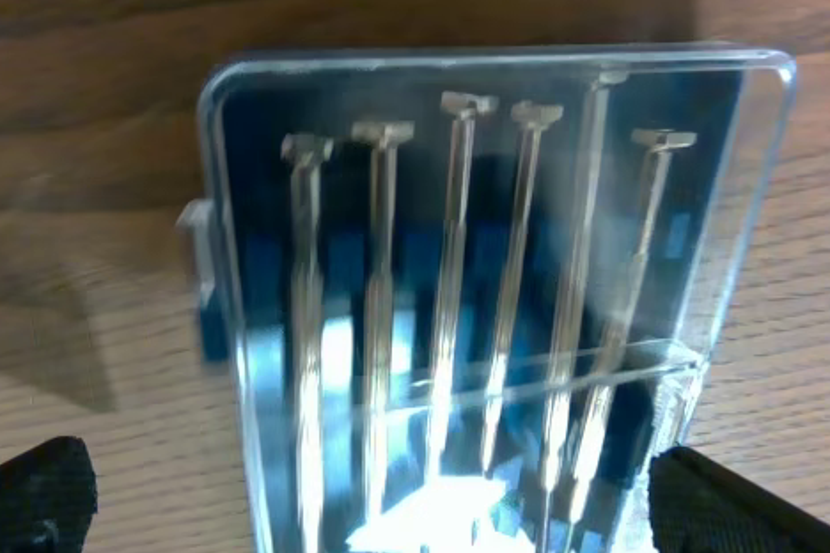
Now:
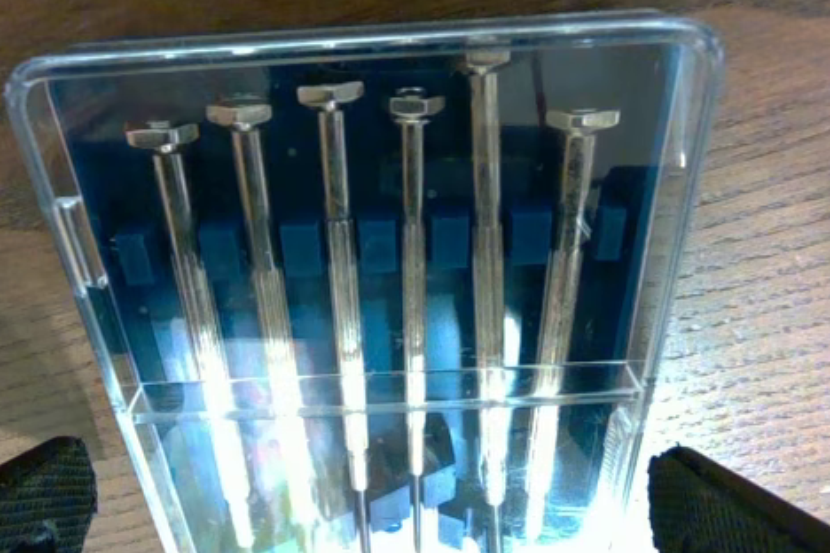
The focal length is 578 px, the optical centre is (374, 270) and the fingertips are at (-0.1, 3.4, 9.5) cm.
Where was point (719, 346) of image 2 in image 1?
[802, 347]
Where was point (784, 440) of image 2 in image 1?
out of view
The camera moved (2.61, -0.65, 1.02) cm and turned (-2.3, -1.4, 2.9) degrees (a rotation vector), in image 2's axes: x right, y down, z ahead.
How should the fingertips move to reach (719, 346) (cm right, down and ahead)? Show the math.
Match in image 1: (802, 347)
Lens distortion: small
Corrected for the turn = (802, 347) rotated by (2.3, 1.4, -2.9) degrees = (825, 302)
Parallax in x = 825 - 719 = 106 px
Pixels from centre = 825 - 374 = 451 px
Depth = (focal length * move right - pixels from centre * move ahead) / parallax = (578 * 2.61 - 451 * 1.02) / 106 = (1508.58 - 460.02) / 106 = 1048.56 / 106 = 9.9 cm
Right of the camera = (x - centre x) * depth / focal length = (719 - 374) * 9.9 / 578 = 5.9 cm
Down from the camera = (y - centre y) * depth / focal length = (346 - 270) * 9.9 / 578 = 1.3 cm
From the fingertips = (right, down, depth) - fingertips = (5.9, 1.3, 9.9) - (-0.1, 3.4, 9.5) = (6.0, -2.1, 0.4) cm
Between the fingers? no
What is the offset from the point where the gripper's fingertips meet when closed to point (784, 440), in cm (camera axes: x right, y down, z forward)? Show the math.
Match in image 1: out of view, so can't triangulate
Depth ≈ 10.5 cm
Right of the camera ≈ 7.6 cm
Down from the camera ≈ 3.1 cm
From the fingertips = (right, down, depth) - fingertips = (7.6, 3.1, 10.5) - (-0.1, 3.4, 9.5) = (7.7, -0.3, 1.0) cm
Between the fingers? no
